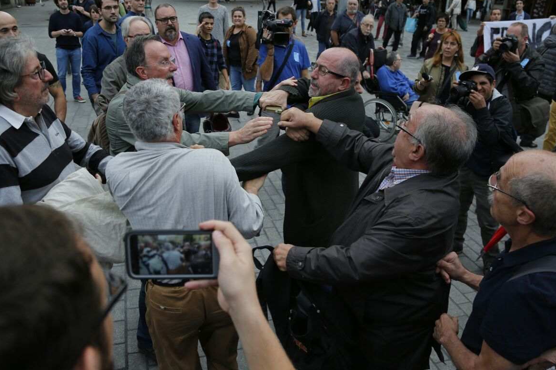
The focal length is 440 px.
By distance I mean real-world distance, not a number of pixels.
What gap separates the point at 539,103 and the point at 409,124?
150 inches

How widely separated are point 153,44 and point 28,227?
9.06 feet

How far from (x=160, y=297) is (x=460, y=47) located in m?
5.26

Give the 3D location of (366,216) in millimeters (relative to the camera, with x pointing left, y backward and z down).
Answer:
(-437, -2179, 154)

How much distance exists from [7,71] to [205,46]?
4499 mm

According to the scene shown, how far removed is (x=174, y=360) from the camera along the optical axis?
2283 mm

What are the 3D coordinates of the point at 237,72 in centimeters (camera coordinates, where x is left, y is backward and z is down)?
(73, -805, -202)

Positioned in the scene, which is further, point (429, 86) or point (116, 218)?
point (429, 86)

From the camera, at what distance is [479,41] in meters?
9.57

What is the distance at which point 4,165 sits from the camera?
2305mm

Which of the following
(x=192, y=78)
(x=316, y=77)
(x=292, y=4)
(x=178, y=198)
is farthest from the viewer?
(x=292, y=4)

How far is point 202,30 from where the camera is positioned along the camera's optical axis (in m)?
6.91

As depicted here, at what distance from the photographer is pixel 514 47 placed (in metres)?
4.87

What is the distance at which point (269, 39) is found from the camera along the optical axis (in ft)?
20.3

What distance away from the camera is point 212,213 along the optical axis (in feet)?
6.79

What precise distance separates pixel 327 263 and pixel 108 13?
5.32 m

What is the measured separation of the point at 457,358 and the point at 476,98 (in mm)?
2460

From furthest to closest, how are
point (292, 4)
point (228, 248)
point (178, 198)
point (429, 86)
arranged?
point (292, 4) > point (429, 86) > point (178, 198) > point (228, 248)

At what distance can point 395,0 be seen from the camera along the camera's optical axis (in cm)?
1672

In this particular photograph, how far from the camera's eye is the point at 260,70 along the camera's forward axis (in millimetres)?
6812

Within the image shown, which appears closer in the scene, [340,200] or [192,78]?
[340,200]

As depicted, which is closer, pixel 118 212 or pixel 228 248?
pixel 228 248

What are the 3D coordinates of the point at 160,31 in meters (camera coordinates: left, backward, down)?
(1.31, -5.02, -1.71)
